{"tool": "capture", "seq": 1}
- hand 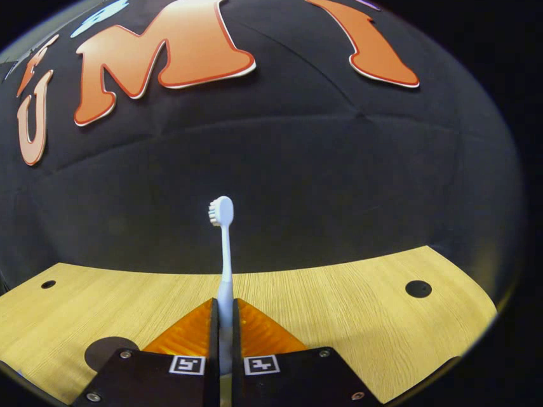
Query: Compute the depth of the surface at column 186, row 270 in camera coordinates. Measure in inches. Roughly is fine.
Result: 14 inches.
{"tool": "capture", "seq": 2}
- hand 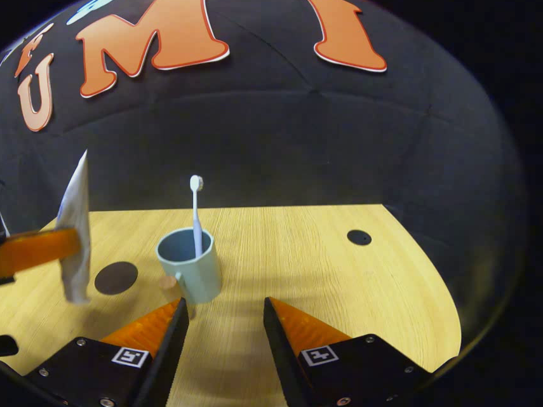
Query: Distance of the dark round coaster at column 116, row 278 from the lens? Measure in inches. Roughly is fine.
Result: 10 inches.
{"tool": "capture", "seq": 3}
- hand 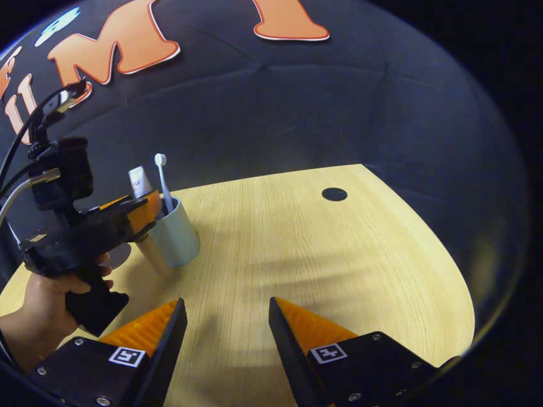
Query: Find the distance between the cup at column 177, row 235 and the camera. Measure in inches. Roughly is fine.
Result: 10 inches.
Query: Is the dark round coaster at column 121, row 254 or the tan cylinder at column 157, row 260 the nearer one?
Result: The tan cylinder.
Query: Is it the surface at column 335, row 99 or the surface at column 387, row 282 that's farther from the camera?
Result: The surface at column 335, row 99.
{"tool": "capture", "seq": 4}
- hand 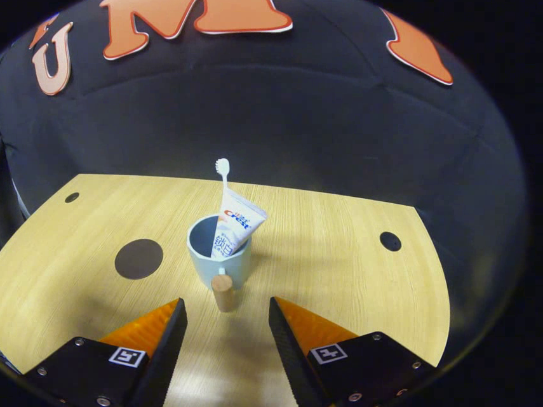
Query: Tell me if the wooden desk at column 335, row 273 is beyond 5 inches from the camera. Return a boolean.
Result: True
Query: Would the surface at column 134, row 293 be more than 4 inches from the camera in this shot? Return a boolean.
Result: True
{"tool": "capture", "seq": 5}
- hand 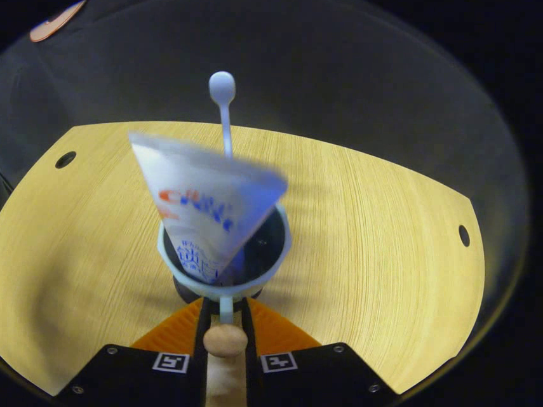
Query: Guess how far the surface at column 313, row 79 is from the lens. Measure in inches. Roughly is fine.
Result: 10 inches.
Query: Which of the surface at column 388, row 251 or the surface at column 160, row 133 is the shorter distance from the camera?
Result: The surface at column 388, row 251.
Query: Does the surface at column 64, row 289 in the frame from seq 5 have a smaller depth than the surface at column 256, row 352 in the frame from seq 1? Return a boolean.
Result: False
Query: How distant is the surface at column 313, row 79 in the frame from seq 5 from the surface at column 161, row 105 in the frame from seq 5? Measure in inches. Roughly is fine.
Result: 11 inches.
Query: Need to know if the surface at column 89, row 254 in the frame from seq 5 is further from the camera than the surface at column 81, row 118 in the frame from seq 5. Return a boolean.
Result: False
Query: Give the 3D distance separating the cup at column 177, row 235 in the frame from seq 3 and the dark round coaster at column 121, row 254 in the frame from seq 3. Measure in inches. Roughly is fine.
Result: 7 inches.
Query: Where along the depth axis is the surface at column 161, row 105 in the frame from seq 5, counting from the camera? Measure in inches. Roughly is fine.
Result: 12 inches.
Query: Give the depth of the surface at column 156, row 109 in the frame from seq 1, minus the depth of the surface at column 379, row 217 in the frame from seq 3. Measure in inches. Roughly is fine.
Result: -2 inches.
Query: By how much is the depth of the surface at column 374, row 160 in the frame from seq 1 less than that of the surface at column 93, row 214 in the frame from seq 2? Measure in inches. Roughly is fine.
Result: 7 inches.
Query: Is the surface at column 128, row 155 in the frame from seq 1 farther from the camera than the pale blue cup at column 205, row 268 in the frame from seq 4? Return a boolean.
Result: True
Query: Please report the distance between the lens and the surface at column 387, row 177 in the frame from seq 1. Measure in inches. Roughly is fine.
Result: 12 inches.
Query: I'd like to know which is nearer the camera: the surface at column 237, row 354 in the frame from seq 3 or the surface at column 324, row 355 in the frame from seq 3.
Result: The surface at column 324, row 355 in the frame from seq 3.
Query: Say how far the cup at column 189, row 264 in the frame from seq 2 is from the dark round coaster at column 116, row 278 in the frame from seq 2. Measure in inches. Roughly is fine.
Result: 8 inches.
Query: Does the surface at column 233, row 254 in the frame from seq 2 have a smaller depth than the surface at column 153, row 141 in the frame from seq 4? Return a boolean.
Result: True
